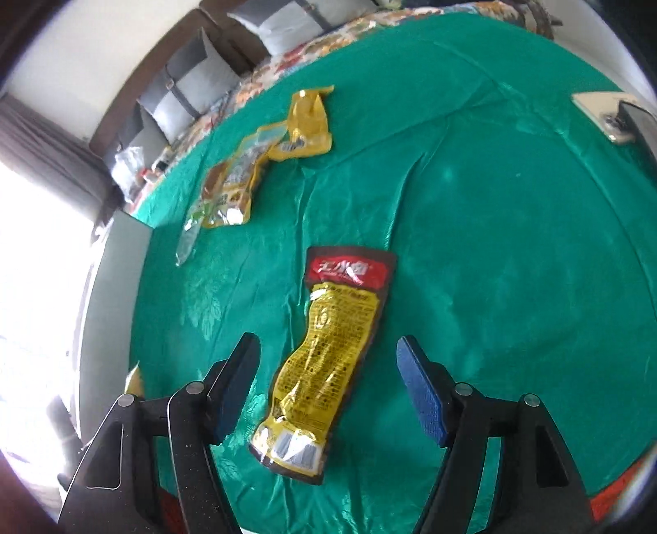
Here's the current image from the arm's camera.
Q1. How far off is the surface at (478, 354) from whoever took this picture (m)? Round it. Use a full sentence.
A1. From where the picture was taken, the surface at (478, 354) is about 0.11 metres away.

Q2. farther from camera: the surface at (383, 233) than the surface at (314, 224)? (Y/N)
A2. N

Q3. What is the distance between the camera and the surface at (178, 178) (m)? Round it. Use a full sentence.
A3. In camera coordinates, the surface at (178, 178) has a depth of 0.50 metres.

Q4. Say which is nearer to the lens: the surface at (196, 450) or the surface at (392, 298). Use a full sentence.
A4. Depth-wise, of the surface at (196, 450) and the surface at (392, 298), the nearer is the surface at (196, 450).

